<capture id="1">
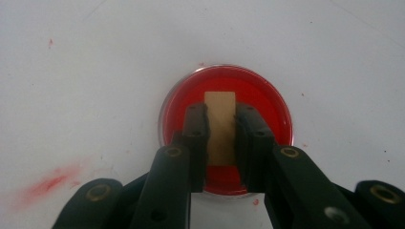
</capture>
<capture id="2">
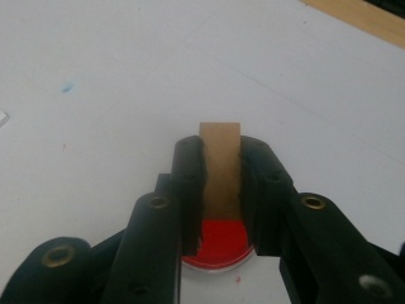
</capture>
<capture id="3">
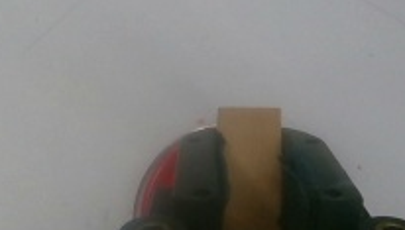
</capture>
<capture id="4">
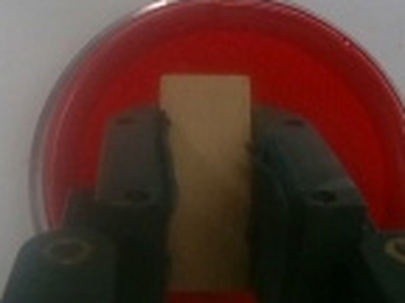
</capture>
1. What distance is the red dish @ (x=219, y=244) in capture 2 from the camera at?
181mm
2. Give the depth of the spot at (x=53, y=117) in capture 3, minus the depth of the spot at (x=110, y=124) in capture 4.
76mm
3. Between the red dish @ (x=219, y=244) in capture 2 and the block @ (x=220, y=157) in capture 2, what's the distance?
98mm
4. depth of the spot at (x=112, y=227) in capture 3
167mm
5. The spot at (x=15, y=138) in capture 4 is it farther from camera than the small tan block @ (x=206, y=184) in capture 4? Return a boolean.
True
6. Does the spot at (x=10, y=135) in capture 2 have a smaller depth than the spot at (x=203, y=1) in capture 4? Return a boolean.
False
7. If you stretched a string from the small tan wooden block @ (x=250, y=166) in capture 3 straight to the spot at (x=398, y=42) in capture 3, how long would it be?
157mm
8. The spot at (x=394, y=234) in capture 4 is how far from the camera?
80mm
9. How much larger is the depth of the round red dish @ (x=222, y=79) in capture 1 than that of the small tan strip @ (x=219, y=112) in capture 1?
28mm
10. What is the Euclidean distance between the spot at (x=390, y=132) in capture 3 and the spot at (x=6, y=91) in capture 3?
174mm
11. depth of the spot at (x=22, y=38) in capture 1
134mm
